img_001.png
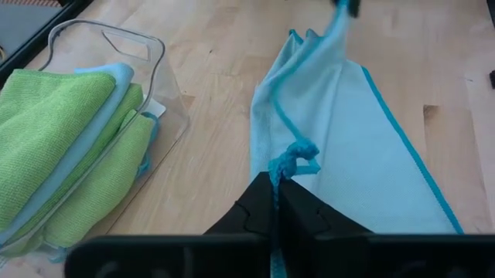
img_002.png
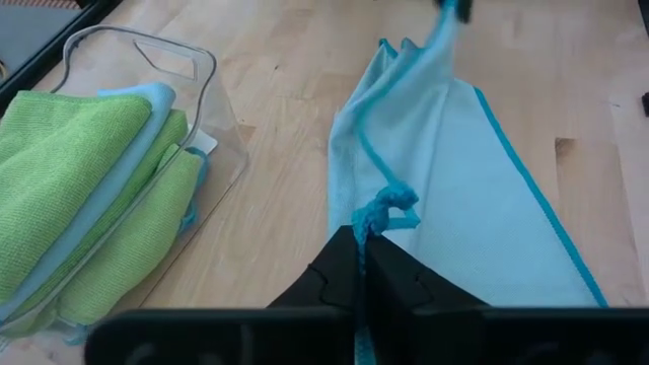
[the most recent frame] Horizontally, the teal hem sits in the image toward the right.
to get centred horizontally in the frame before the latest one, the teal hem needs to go left.
